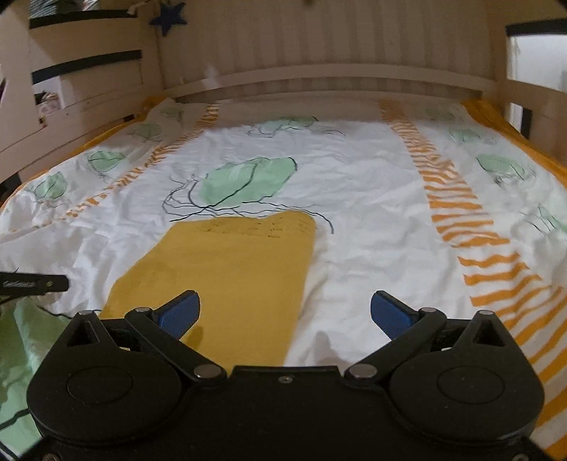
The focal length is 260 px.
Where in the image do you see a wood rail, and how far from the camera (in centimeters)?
[319,71], 103.4 centimeters

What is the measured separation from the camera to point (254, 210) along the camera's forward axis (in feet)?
1.33

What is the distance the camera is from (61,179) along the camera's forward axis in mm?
562

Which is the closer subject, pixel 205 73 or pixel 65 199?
pixel 65 199

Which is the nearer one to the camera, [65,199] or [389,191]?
[389,191]

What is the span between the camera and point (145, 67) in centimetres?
109.3

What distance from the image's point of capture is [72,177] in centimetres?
59.4

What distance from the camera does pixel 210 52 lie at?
1101 mm

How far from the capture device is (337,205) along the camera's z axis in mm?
390

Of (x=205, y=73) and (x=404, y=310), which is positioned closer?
(x=404, y=310)

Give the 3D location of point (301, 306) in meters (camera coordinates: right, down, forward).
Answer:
(0.013, 0.067, 0.233)

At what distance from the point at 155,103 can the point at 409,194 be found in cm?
127.2

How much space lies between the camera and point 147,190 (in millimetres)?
547

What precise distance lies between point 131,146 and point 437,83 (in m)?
1.29

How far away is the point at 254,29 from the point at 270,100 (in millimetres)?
401

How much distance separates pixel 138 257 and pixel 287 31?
1191mm

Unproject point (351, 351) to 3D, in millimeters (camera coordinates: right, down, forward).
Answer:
(50, 93, 187)

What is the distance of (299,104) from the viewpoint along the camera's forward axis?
1045 millimetres
